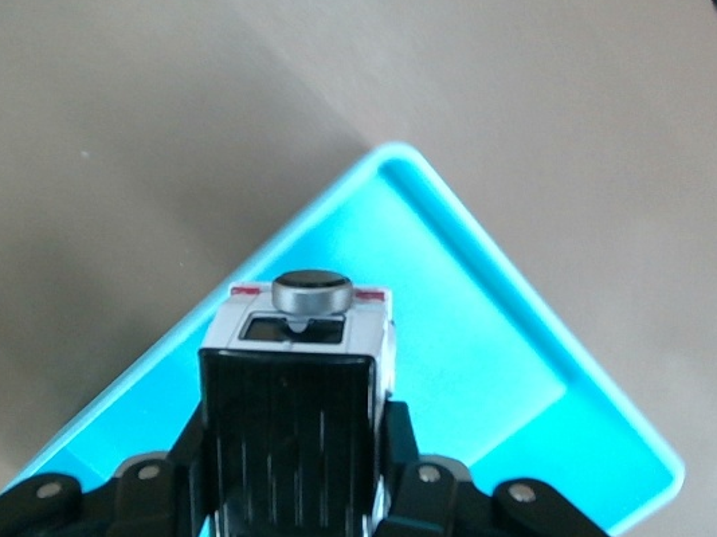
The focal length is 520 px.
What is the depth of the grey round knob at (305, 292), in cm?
14.0
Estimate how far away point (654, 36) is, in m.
0.313
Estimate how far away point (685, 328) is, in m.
0.364
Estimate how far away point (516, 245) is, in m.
0.342
